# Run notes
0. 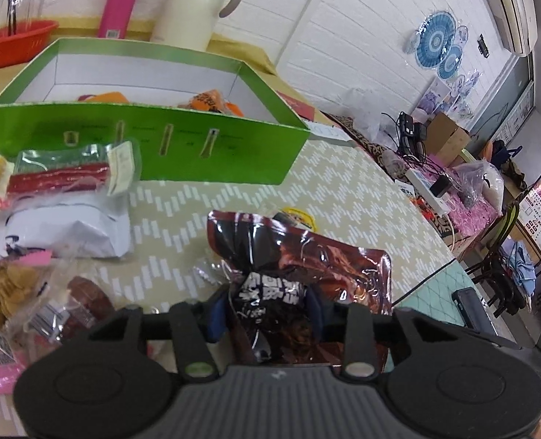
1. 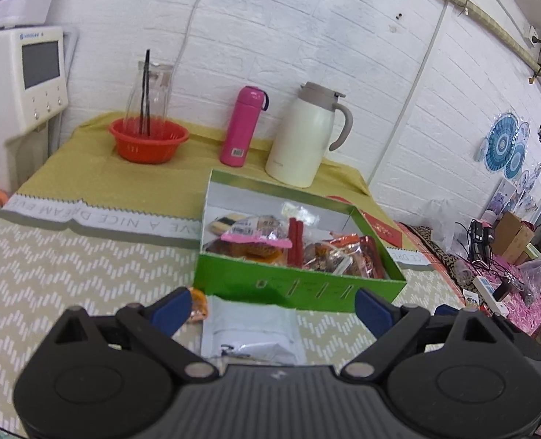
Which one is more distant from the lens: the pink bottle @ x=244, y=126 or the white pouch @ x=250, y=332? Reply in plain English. The pink bottle is deeper.
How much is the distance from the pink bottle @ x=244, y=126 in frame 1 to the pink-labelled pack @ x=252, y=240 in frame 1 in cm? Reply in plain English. About 39.0 cm, straight-line.
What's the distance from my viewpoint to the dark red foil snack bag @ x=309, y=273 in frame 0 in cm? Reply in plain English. I'd estimate 15.6 cm.
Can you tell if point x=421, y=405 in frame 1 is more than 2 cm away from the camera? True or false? true
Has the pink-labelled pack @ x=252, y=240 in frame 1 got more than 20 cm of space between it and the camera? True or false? true
